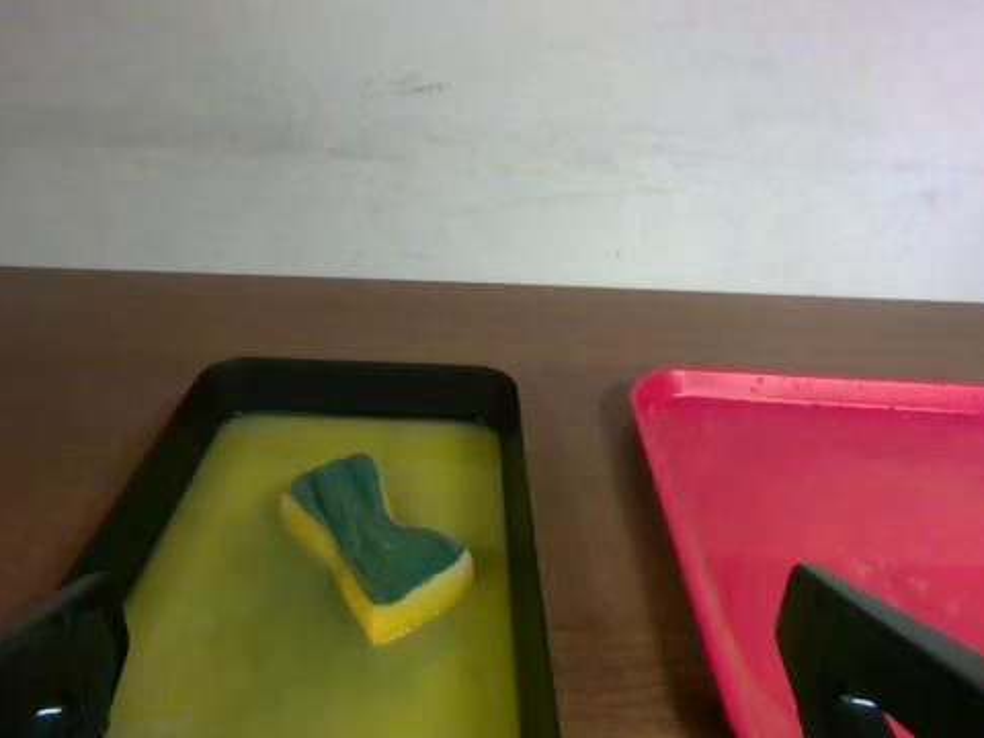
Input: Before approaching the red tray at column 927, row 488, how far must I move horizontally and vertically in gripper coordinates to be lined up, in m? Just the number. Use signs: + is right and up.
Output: +0.273, -0.157
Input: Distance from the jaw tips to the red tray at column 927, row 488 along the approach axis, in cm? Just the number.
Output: 24.3
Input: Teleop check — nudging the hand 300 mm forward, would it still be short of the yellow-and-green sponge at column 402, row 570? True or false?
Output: False
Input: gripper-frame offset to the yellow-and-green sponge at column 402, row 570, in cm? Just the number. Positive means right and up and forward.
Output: -2.2, -12.7, +14.4
